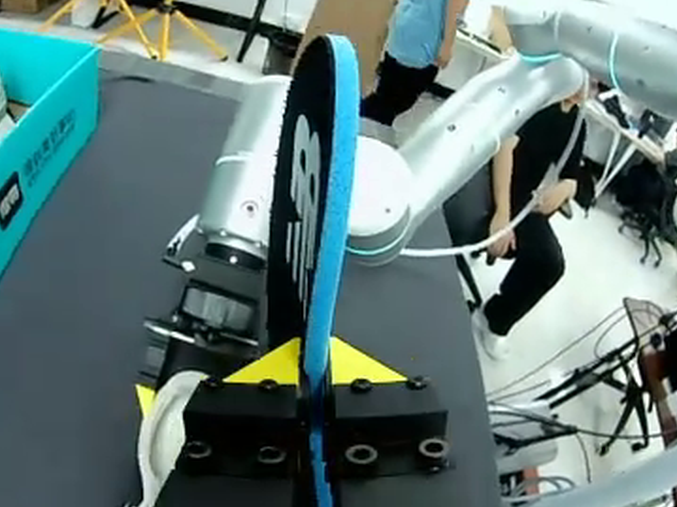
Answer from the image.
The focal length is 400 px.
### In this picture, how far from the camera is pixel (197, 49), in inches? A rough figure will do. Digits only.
92

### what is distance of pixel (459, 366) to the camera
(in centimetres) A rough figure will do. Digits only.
57

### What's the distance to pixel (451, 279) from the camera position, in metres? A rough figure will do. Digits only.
0.68

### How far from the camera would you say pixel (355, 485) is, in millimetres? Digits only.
67

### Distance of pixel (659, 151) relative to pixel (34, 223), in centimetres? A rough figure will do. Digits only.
453

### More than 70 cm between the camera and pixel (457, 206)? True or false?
true

